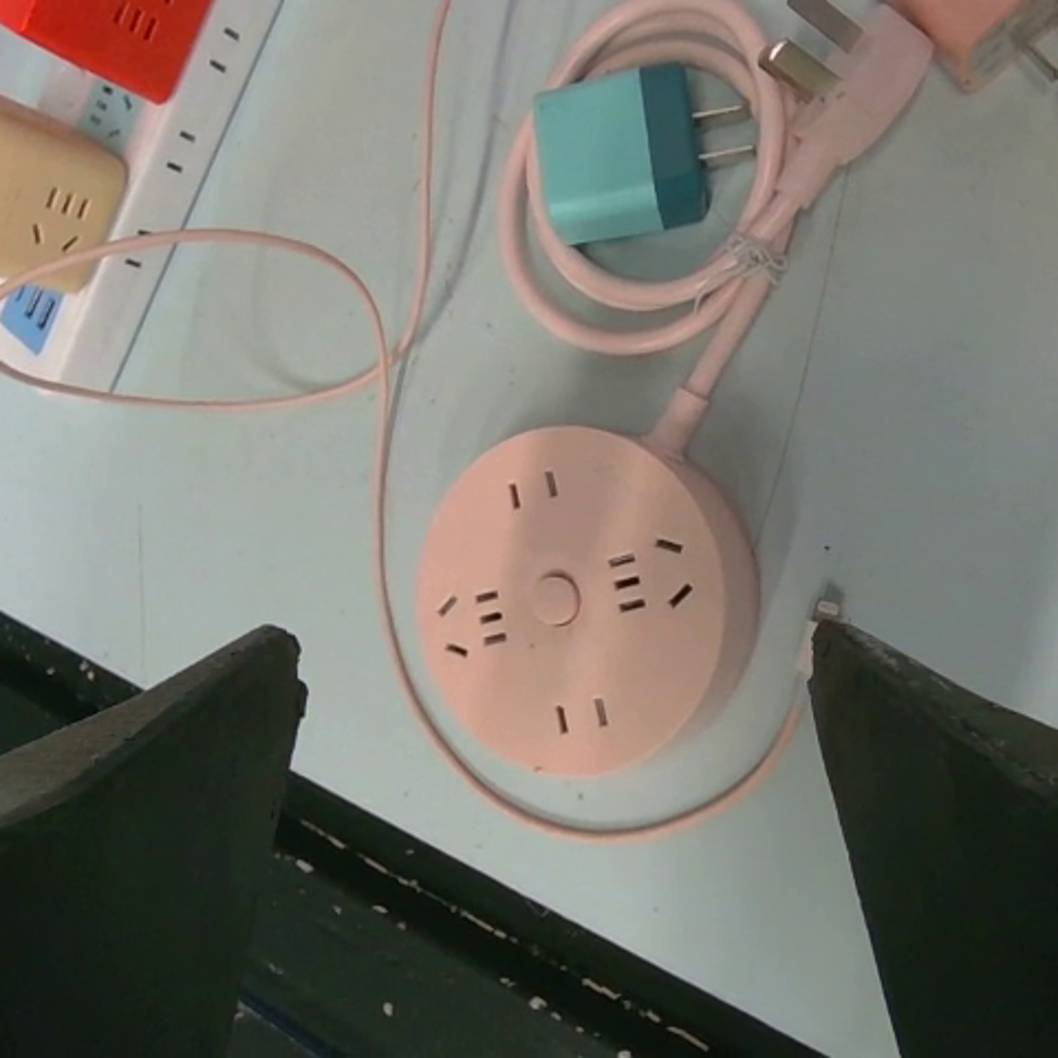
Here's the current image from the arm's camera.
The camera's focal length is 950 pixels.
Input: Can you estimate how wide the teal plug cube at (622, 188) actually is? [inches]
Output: 1.7 in
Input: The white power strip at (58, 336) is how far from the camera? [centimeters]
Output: 37.7 cm
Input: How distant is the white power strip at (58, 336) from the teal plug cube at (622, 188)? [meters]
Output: 0.248 m
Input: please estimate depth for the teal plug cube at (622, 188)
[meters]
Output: 0.260 m
